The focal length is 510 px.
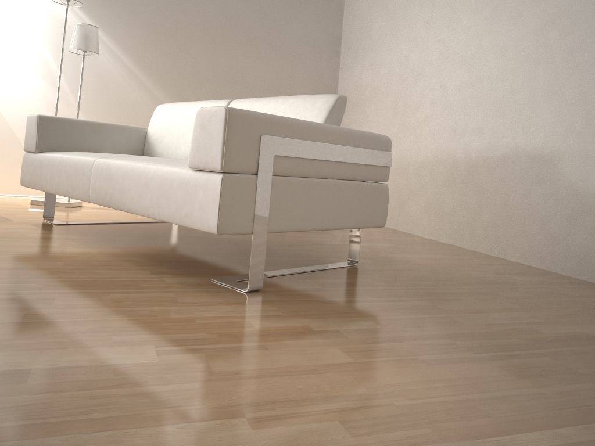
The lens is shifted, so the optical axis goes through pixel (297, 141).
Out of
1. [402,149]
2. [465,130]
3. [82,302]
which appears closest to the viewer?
[82,302]

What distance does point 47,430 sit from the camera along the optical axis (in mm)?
739

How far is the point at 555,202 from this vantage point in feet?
8.23

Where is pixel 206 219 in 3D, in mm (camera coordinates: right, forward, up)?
(-278, 1556, -237)

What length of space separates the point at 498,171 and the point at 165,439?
2.55 m

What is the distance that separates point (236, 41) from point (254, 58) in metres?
0.22

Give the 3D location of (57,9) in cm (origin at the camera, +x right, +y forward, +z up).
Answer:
(-196, 415, 108)

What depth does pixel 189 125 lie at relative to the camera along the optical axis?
279 centimetres

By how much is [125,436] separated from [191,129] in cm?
210

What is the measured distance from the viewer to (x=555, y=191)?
8.26 feet

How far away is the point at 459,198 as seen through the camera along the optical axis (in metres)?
3.18

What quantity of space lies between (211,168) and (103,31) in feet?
10.5

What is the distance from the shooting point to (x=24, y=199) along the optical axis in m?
3.84

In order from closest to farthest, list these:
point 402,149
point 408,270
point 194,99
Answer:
point 408,270 → point 402,149 → point 194,99

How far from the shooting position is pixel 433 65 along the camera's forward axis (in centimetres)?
358

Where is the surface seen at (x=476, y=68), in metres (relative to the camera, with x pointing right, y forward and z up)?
(1.11, 3.14, 0.45)

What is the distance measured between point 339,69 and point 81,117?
241 centimetres

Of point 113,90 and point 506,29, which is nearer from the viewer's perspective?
point 506,29

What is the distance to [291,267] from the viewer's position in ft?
6.81

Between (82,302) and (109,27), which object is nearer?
(82,302)

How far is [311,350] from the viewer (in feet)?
3.77

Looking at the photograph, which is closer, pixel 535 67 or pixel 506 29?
pixel 535 67

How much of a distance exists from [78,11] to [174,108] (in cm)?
186
